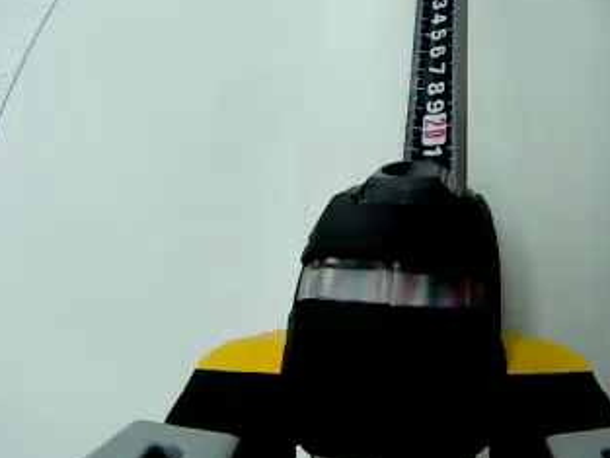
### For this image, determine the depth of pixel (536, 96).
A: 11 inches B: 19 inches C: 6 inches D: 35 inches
C

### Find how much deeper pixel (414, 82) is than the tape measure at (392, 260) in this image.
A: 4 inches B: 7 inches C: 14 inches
A

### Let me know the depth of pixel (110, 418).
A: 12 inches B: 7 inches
B

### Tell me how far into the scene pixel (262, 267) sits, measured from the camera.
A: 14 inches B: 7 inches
B

